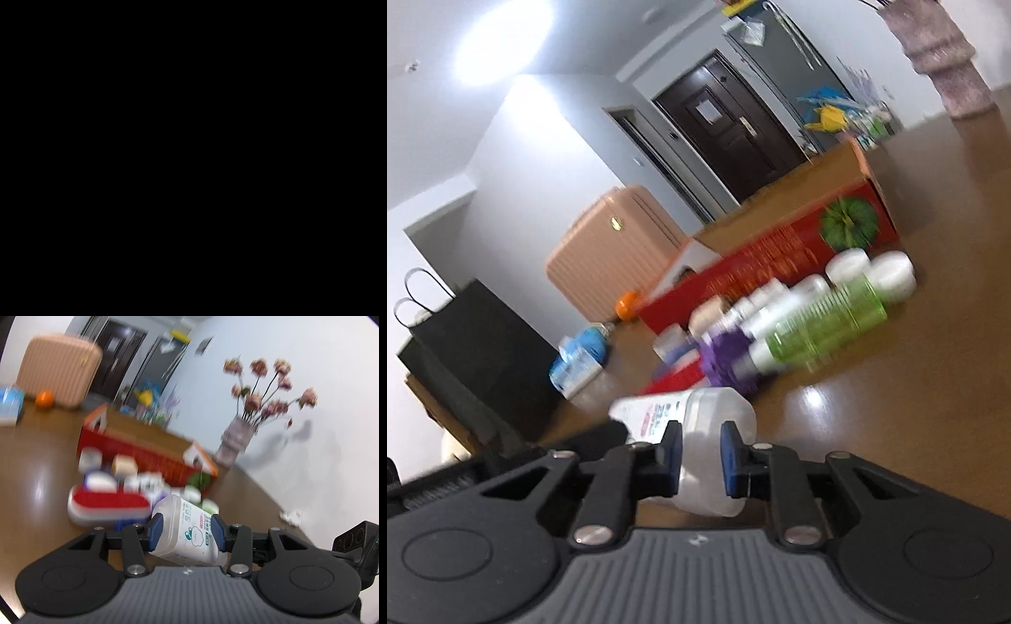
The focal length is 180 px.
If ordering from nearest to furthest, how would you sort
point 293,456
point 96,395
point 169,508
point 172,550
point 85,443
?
point 172,550 → point 169,508 → point 85,443 → point 293,456 → point 96,395

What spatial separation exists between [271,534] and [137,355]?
15.992ft

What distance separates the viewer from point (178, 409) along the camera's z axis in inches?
79.84

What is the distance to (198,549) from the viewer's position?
5.35 inches

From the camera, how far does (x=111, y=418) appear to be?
19.20 inches

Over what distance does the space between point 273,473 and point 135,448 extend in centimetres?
70.8

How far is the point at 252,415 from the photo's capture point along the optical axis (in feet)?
2.392

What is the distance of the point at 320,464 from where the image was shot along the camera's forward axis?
59.7 centimetres

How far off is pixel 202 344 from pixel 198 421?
4.629 ft

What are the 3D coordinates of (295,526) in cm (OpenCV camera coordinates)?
(43.1, 21.0, 59.5)

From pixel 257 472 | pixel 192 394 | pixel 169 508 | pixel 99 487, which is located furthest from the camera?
pixel 192 394

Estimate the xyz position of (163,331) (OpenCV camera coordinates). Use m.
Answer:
(-0.635, -3.644, 3.403)

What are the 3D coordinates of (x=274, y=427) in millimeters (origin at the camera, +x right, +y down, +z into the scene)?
(462, -252, 853)

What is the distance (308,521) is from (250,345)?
1.409 metres

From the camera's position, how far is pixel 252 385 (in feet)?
3.453

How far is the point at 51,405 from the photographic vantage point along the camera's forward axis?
43.1 centimetres

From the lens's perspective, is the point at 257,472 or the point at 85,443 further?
the point at 257,472

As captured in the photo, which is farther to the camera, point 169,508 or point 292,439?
point 292,439

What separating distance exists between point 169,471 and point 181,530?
0.824 ft

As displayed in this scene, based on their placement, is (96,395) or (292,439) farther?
(96,395)

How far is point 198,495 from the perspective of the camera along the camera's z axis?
394mm

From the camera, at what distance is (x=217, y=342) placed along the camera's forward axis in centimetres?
165.5
